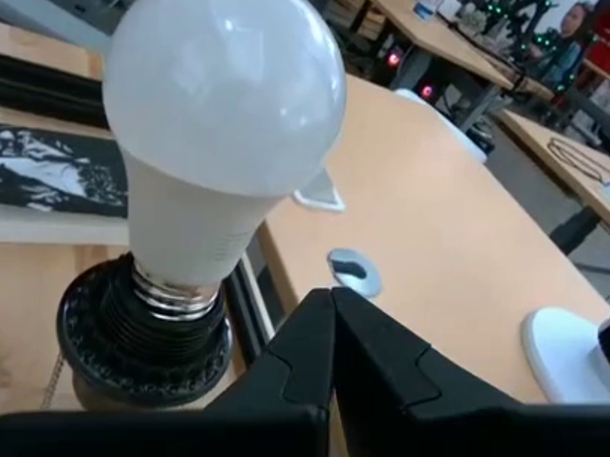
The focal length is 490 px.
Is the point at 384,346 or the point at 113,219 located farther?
the point at 113,219

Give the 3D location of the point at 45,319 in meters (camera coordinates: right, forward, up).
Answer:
(-0.187, 0.346, -0.066)

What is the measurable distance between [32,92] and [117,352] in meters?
0.456

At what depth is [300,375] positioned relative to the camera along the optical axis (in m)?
0.067

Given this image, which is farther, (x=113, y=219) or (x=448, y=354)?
(x=448, y=354)

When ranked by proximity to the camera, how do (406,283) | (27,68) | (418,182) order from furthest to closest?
(418,182), (406,283), (27,68)

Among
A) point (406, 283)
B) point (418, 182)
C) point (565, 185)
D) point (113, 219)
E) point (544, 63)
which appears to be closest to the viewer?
point (113, 219)

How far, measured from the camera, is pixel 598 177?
4.780 ft

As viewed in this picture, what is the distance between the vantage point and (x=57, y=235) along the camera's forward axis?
0.395 m

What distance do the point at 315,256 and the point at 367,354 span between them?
0.490m

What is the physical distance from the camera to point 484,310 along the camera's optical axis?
0.678 meters

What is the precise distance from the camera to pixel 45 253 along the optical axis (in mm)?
385

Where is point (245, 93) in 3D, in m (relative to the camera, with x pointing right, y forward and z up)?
(-0.011, 0.092, 0.025)

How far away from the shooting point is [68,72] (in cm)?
54.3

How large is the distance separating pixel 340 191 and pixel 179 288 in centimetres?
59.0

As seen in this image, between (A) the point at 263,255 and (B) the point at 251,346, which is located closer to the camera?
(B) the point at 251,346

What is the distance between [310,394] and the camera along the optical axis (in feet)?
0.204

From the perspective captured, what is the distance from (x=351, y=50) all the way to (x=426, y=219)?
9.585 ft

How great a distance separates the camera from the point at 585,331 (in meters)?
0.738

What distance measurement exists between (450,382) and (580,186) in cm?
145.4

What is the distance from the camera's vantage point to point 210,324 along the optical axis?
0.491ft

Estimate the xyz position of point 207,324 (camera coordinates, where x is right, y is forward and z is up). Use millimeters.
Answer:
(-30, 148, -29)

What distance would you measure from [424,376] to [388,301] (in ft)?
1.703
